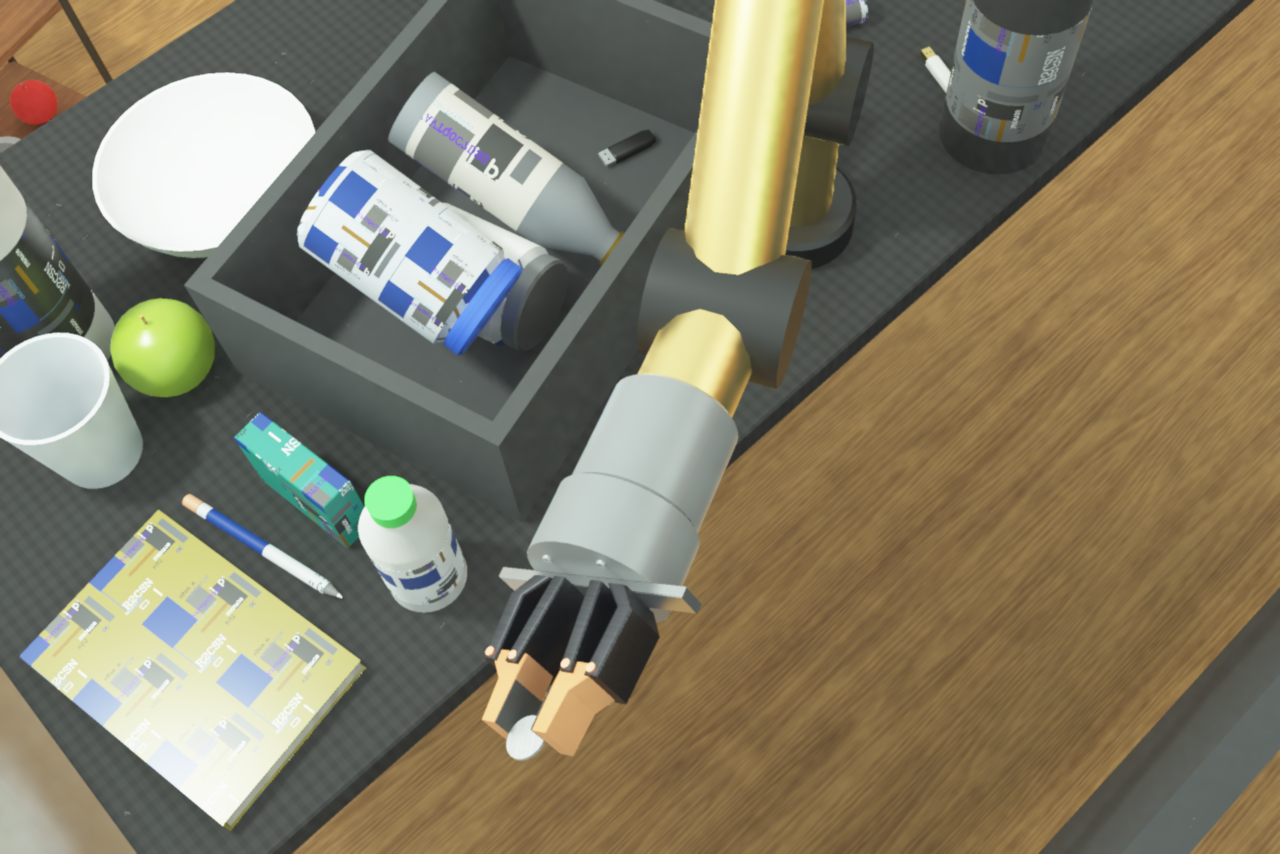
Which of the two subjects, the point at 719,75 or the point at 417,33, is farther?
the point at 417,33

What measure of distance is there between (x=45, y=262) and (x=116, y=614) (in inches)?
9.90

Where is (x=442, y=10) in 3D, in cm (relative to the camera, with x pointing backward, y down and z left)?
(-104.8, -32.2, 15.3)

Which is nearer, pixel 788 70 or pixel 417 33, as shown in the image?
pixel 788 70

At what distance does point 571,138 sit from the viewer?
112.8cm

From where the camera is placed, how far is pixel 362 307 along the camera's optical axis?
105.9 centimetres

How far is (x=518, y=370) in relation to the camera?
102.5 cm

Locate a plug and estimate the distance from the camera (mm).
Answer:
(627, 147), 1108 mm

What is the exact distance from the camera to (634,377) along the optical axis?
679mm

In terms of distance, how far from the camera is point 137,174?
1.105 meters

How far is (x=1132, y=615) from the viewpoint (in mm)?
1647

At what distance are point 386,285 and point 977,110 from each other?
47.4 centimetres

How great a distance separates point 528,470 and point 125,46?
158.5 cm

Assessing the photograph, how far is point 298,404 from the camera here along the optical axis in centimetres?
102.4

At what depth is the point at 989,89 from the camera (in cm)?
101.4

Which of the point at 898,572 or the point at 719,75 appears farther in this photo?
the point at 898,572

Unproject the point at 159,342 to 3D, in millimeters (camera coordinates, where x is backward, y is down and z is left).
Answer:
(-980, -61, 348)

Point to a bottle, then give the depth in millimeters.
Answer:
[502,170], 978 millimeters

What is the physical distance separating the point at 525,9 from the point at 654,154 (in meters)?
0.158
